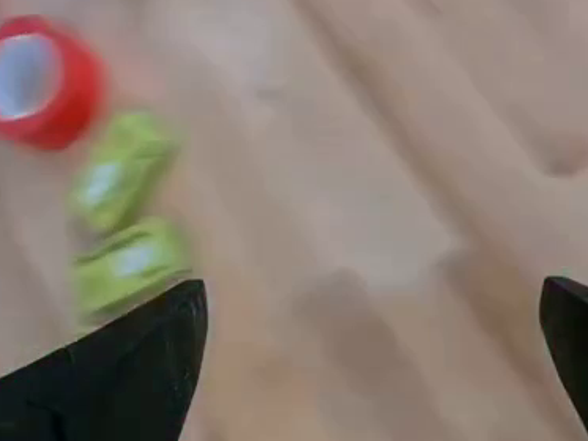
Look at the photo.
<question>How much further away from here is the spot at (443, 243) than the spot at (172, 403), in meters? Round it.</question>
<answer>0.11 metres</answer>
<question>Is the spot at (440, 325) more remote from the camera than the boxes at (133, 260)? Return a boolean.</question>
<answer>false</answer>
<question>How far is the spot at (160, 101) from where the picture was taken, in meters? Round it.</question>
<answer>0.26 metres</answer>
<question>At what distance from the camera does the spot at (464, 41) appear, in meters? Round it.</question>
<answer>0.21 metres</answer>
